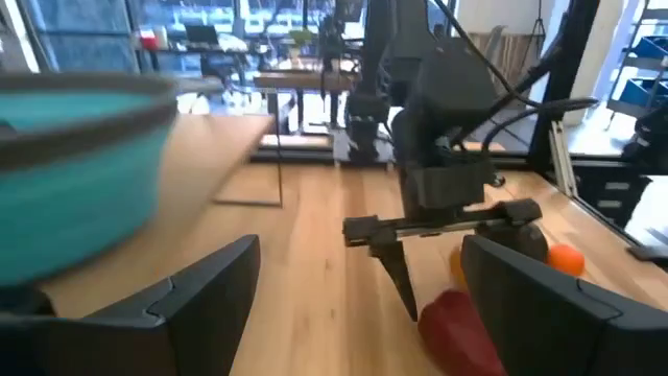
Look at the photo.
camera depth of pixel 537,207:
307 mm
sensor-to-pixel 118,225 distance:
182 mm
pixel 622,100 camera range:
3636 mm
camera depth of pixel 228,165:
316 mm
